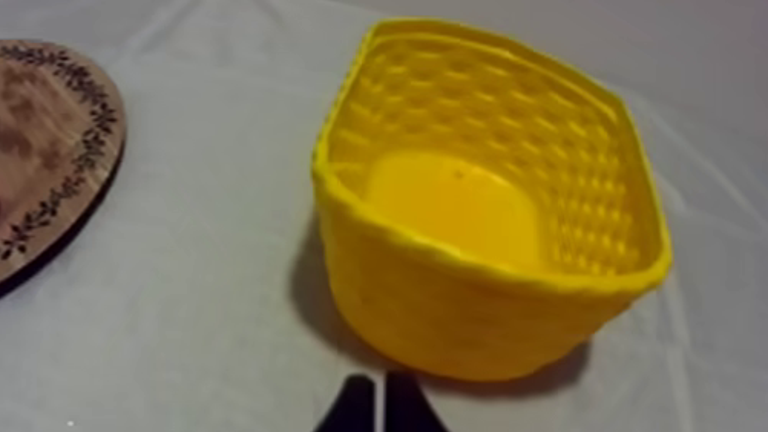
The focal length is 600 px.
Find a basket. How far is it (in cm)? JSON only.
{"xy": [456, 311], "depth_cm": 25.1}
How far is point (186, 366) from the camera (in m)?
0.28
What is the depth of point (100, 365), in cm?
26.6
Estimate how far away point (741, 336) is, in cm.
39.6
